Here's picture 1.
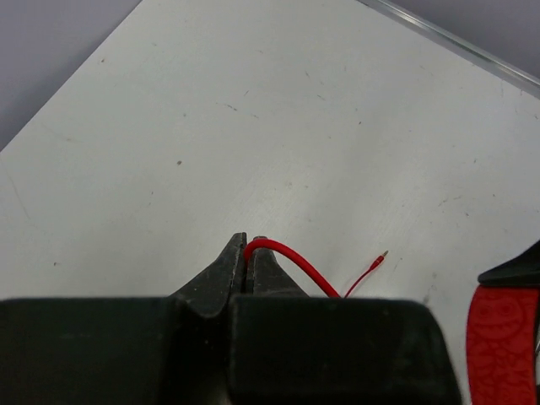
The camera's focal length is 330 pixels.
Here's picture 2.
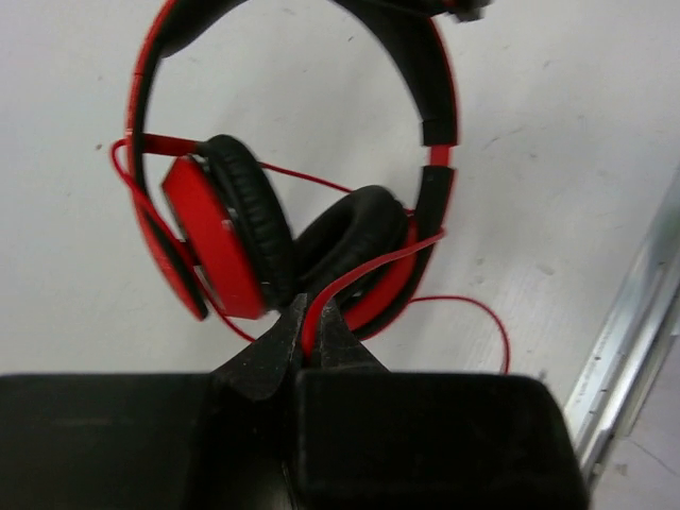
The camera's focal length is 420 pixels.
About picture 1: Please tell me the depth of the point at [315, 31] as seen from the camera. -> Roughly 52.0 cm
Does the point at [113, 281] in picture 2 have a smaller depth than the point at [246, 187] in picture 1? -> Yes
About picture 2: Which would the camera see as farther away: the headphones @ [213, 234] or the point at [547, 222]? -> The point at [547, 222]
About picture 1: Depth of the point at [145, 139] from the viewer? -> Roughly 47.2 cm
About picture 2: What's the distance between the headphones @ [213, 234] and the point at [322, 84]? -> Roughly 25.1 cm
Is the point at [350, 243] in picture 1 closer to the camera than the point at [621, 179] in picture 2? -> No
